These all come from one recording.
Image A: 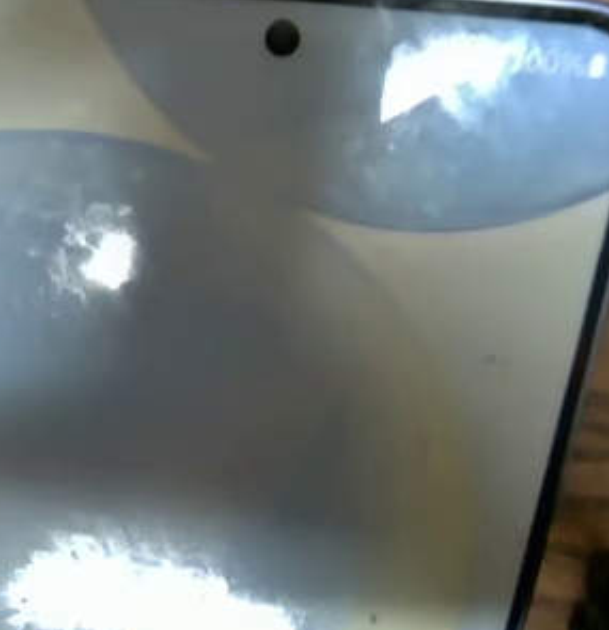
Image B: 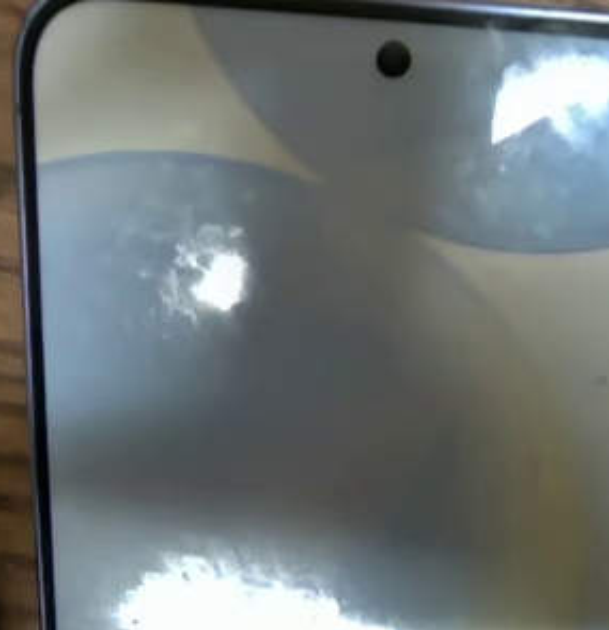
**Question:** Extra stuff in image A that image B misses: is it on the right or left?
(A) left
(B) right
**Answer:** B

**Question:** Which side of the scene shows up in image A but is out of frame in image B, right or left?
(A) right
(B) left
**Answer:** A

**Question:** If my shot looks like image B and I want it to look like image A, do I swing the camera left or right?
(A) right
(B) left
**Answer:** A

